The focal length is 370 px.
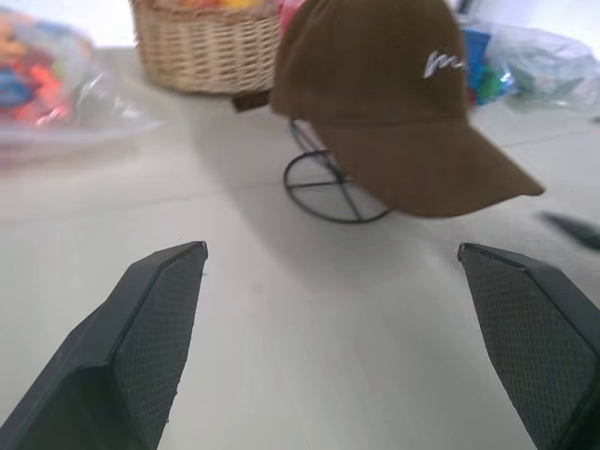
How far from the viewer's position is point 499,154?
280 millimetres

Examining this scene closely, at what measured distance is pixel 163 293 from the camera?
0.073m

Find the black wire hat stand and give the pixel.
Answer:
(330, 186)

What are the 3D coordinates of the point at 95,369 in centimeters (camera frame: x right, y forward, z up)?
(-3.0, 5.5, -2.1)

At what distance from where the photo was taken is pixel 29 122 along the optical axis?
33.0 cm

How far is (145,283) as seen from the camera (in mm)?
69

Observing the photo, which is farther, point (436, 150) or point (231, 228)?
point (231, 228)

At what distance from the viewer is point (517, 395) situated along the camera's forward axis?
0.243ft

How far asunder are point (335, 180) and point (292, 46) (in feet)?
0.489

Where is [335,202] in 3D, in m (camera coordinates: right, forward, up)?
(0.036, 0.380, 0.026)

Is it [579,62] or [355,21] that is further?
[579,62]

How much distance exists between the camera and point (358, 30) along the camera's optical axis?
27.8cm

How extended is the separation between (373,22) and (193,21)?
252 millimetres

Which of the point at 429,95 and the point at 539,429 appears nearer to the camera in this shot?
the point at 539,429

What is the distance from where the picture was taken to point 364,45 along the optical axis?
0.918 ft

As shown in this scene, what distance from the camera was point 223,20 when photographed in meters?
0.436

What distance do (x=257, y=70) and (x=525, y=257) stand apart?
0.482 meters
